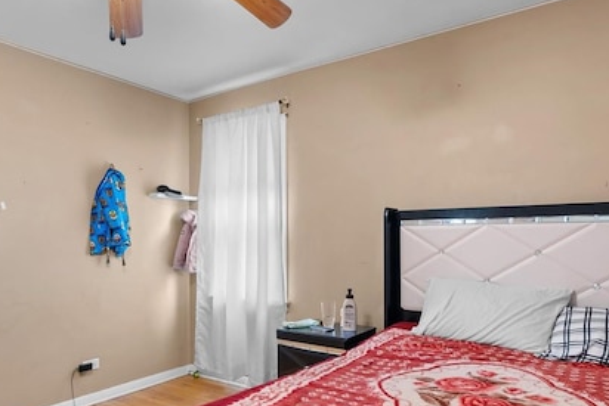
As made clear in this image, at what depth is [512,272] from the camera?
7.83 feet

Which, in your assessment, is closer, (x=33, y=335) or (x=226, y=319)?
(x=33, y=335)

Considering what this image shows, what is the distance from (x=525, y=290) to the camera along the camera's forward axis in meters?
2.25

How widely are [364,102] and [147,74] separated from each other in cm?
178

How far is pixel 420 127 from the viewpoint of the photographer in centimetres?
288

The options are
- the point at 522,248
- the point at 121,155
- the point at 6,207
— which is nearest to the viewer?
the point at 522,248

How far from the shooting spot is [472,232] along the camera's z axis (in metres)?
2.55

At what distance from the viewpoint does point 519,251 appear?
238cm

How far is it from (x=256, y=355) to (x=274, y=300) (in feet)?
1.57

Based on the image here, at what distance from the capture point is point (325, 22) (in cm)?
276

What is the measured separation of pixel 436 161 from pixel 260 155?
1.45 m

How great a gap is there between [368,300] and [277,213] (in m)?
1.02

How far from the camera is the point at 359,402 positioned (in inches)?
53.7

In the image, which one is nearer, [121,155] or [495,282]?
[495,282]

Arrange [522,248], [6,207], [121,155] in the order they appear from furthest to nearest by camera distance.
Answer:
[121,155], [6,207], [522,248]

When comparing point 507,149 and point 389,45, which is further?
point 389,45

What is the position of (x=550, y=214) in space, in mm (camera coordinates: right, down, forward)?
(1343, 70, 2322)

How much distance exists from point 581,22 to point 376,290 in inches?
77.3

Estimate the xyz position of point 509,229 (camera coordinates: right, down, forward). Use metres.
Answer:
(1.17, 0.16, 2.43)

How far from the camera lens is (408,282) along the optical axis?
9.04 ft

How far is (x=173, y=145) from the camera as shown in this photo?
4.05m

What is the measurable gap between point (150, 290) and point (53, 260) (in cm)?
84

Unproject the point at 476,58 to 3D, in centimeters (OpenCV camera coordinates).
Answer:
(107, -88, 272)
